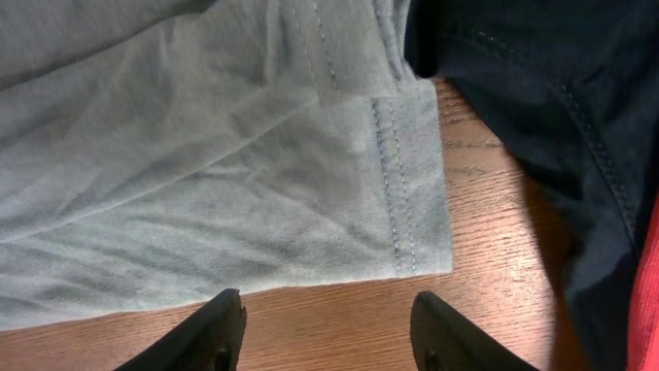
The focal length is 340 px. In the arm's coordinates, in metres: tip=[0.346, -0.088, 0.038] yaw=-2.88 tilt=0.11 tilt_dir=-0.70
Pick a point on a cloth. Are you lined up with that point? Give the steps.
Cloth: pixel (220, 154)
Going straight down, the gripper lands at: (334, 231)
Error right in the image ≈ -0.045 m
Error up in the image ≈ 0.032 m
Image right, in the arm's axes = (cos(yaw), sin(yaw)) = (cos(-2.88), sin(-2.88)) = (-0.966, -0.259)
Image up, in the arm's axes = (-sin(yaw), cos(yaw)) = (0.259, -0.966)
Move = error right × image right + error up × image up = -0.045 × (-0.966, -0.259) + 0.032 × (0.259, -0.966) = (0.052, -0.019) m
New position = tip + move = (0.346, -0.088) + (0.052, -0.019) = (0.398, -0.107) m
Distance to move = √(0.052² + (-0.019)²) = 0.055 m
Lined up (within 0.02 m)? 0.055 ≥ 0.02, so no
